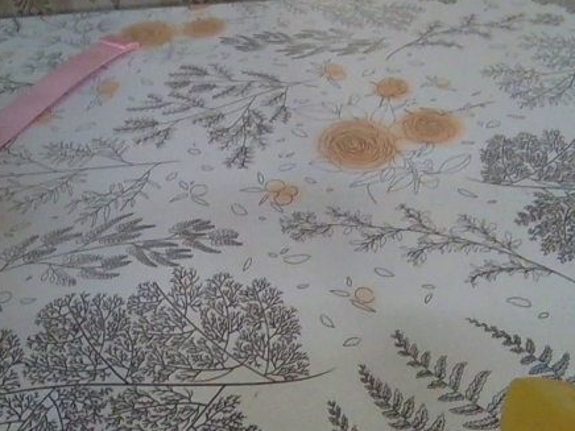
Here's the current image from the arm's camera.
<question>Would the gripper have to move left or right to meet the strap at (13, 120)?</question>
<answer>left</answer>
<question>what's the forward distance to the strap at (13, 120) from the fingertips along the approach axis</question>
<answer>0.227 metres</answer>
